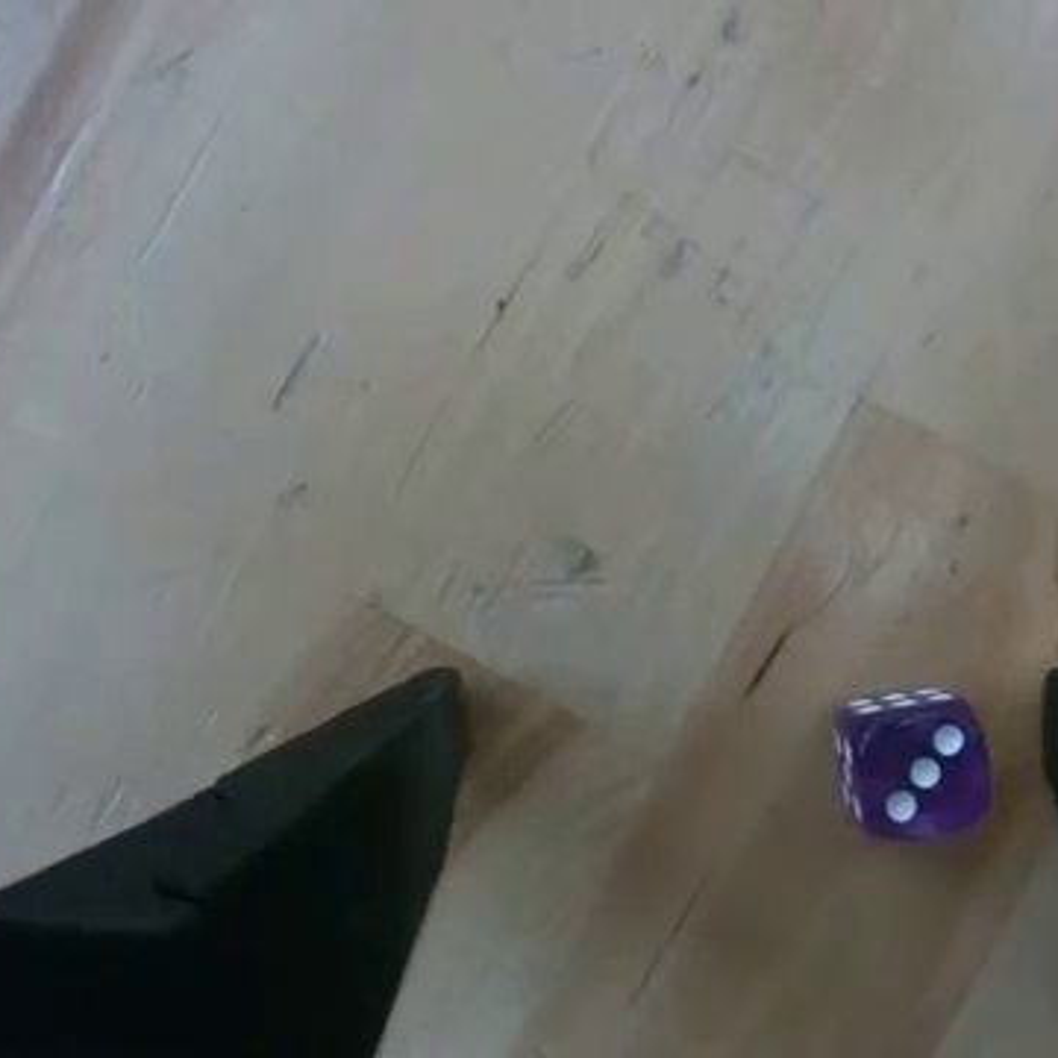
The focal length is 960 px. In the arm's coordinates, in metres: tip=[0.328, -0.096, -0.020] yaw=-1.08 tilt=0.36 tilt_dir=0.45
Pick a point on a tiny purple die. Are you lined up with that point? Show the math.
Tiny purple die: pixel (912, 768)
Going straight down, the gripper lands at: (760, 703)
Gap right in the image ≈ 0.015 m
Gap up in the image ≈ -0.004 m
Image right, in the arm's axes = (cos(yaw), sin(yaw)) = (cos(-1.08), sin(-1.08)) = (0.471, -0.882)
Image up, in the arm's axes = (-sin(yaw), cos(yaw)) = (0.882, 0.471)
Move = gap right × image right + gap up × image up = 0.015 × (0.471, -0.882) + (-0.004) × (0.882, 0.471) = (0.004, -0.015) m
New position = tip + move = (0.328, -0.096) + (0.004, -0.015) = (0.332, -0.111) m
Length of the move = √(0.004² + (-0.015)²) = 0.016 m
Lined up (within 0.02 m)? 0.016 < 0.02, so yes
